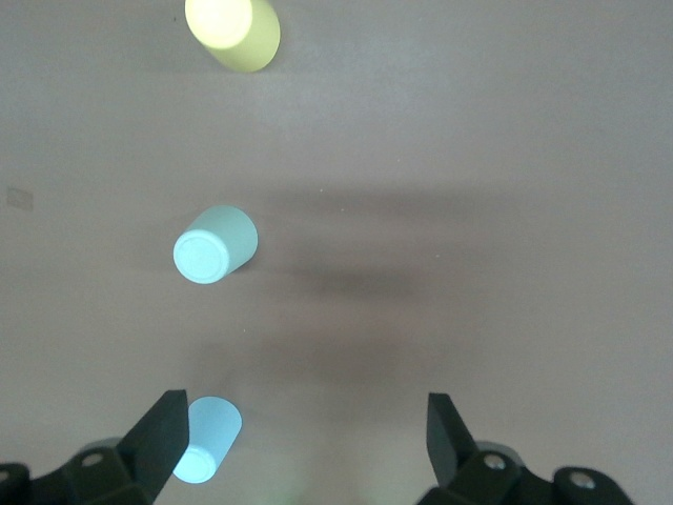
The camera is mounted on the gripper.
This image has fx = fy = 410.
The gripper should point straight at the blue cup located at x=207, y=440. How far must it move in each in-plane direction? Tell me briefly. I'd say 146mm to the left and 203mm down.
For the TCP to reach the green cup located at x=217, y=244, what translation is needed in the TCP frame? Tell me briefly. It's 105mm to the left, 42mm up and 238mm forward.
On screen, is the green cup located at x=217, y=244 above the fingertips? Yes.
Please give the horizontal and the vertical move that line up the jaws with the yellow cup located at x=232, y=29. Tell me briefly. 76mm to the left and 226mm up, roughly.
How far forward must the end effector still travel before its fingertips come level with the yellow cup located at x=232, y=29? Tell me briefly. Something like 202mm.
